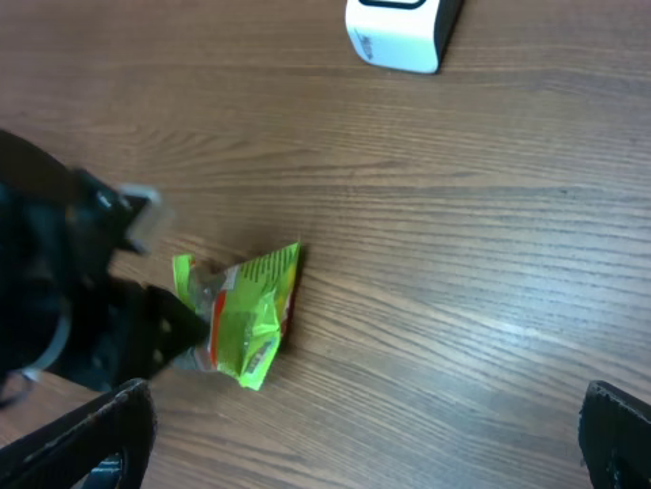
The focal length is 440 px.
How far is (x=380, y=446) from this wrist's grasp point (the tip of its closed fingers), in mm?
309

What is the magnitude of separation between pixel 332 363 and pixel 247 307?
0.304 ft

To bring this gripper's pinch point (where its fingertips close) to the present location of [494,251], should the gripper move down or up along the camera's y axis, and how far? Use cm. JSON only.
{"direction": "up", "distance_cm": 2.8}

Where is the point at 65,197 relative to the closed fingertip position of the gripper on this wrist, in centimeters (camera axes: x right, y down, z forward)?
(-12.8, -5.6, 12.0)

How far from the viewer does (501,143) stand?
0.373 m

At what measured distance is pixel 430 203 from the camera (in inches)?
15.41

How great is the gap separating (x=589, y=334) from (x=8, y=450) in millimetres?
348

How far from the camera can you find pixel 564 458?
305 millimetres

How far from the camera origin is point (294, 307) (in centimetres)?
43.4

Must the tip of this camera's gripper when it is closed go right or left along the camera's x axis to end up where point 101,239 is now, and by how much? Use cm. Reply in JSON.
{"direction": "left", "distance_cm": 14.4}

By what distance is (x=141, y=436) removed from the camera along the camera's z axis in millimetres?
95

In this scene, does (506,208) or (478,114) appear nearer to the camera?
(506,208)

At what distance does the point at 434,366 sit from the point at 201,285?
229 millimetres

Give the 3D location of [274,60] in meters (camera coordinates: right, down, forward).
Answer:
(-0.057, -0.212, 0.513)

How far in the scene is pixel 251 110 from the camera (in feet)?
1.682

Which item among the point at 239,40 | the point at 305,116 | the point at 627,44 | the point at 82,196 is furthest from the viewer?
the point at 239,40

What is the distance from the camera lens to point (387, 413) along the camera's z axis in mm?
372

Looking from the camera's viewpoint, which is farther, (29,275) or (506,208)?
(506,208)

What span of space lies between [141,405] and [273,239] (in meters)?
0.369

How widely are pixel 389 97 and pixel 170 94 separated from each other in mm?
305

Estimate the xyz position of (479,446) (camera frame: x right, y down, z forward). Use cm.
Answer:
(12.1, 15.8, 33.4)

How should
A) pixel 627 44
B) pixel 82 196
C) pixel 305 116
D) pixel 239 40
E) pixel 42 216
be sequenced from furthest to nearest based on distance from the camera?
1. pixel 239 40
2. pixel 305 116
3. pixel 627 44
4. pixel 82 196
5. pixel 42 216

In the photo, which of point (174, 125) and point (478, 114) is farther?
point (174, 125)

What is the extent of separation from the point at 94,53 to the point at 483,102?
58.4cm

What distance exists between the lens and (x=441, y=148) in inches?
15.65

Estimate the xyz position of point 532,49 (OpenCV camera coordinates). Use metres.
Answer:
(0.186, -0.175, 0.377)

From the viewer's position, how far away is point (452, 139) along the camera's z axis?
0.394 m
